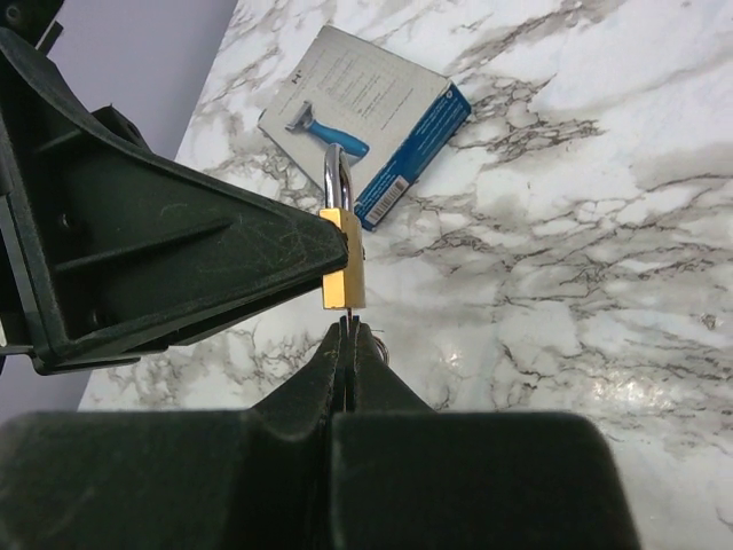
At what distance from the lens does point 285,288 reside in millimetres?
145

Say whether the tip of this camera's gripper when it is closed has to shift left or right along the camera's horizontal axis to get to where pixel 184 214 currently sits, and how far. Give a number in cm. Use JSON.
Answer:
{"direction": "left", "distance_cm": 4.9}

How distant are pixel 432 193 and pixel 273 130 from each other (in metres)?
0.183

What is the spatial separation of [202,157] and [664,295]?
0.525 meters

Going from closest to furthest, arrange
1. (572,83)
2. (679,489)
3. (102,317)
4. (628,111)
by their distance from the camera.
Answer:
(102,317), (679,489), (628,111), (572,83)

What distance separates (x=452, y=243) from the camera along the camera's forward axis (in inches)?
11.44

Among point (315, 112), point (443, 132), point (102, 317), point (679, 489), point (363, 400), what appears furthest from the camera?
point (315, 112)

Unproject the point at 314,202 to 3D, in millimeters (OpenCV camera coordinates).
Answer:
(-48, -66, 395)

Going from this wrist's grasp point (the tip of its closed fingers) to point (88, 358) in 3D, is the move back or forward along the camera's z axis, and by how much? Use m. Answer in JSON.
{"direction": "back", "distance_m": 0.023}

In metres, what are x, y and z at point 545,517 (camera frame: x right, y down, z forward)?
(0.012, 0.016, 0.029)

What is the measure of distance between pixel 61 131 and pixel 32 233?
0.035 metres

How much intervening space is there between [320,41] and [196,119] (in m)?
0.283

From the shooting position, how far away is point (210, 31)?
2.223 ft

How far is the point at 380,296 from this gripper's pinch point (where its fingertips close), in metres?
0.166

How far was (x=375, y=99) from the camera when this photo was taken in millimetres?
334

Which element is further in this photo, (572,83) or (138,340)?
(572,83)

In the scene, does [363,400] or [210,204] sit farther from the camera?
[210,204]

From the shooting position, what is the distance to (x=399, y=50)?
0.390 meters

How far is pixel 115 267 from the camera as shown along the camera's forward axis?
132mm

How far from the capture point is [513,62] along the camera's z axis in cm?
30.8

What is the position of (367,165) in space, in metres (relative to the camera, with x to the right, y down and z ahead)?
(-0.002, -0.078, 0.315)

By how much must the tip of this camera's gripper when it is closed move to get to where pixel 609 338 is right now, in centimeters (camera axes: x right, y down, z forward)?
(12.3, 1.0, 6.7)

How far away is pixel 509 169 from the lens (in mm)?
283

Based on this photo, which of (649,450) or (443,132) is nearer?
(649,450)

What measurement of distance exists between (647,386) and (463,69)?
252mm

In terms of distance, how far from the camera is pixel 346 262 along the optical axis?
134 millimetres

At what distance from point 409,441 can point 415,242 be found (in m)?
0.281
